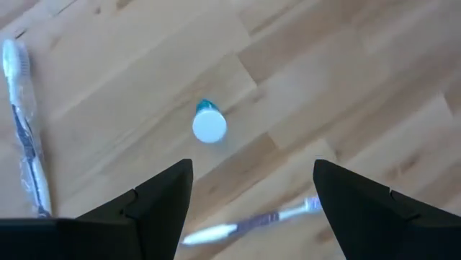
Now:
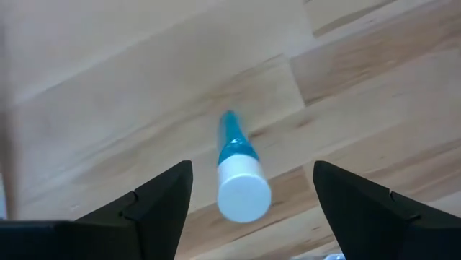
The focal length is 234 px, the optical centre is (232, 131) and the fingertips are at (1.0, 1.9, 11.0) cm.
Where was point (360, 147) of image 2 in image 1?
[304, 110]
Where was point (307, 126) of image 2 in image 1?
[262, 101]
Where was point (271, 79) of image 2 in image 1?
[228, 70]
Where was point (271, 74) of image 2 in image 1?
[226, 66]
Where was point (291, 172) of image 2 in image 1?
[259, 139]
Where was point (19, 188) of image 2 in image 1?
[59, 188]
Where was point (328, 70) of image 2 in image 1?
[266, 56]
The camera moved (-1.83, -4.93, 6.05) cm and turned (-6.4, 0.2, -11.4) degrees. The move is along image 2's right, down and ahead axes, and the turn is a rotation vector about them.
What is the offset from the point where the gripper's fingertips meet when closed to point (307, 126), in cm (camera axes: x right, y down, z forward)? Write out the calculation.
Same point in image 1: (262, 101)
Lens distortion: small
Corrected for the turn = (262, 101) rotated by (6.4, -0.2, 11.4) degrees = (270, 81)
Parallax in y = 81 - 126 = -45 px
Pixels from centre = 81 - 131 = -50 px
Depth = (focal length × move down - pixels from centre × move ahead) / parallax = (234 × (-4.93) - (-50) × 6.05) / (-45) = (-1153.62 - (-302.5)) / (-45) = -851.12 / (-45) = 18.9 cm
Right of the camera = (x - centre x) × depth / focal length = (307 - 232) × 18.9 / 234 = 6.1 cm
Down from the camera = (y - centre y) × depth / focal length = (126 - 131) × 18.9 / 234 = -0.4 cm
Offset = (right, down, depth) - fingertips = (6.1, -0.4, 18.9) - (1.0, 1.9, 11.0) = (5.1, -2.3, 7.9) cm
Between the fingers? no
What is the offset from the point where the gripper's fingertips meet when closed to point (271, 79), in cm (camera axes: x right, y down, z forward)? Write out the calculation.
Same point in image 1: (228, 70)
Lens distortion: small
Corrected for the turn = (228, 70) rotated by (6.4, -0.2, 11.4) degrees = (242, 42)
Parallax in y = 42 - 79 = -37 px
Pixels from centre = 42 - 131 = -89 px
Depth = (focal length × move down - pixels from centre × move ahead) / parallax = (234 × (-4.93) - (-89) × 6.05) / (-37) = (-1153.62 - (-538.45)) / (-37) = -615.17 / (-37) = 16.6 cm
Right of the camera = (x - centre x) × depth / focal length = (271 - 232) × 16.6 / 234 = 2.8 cm
Down from the camera = (y - centre y) × depth / focal length = (79 - 131) × 16.6 / 234 = -3.7 cm
Offset = (right, down, depth) - fingertips = (2.8, -3.7, 16.6) - (1.0, 1.9, 11.0) = (1.8, -5.6, 5.6) cm
Between the fingers? no
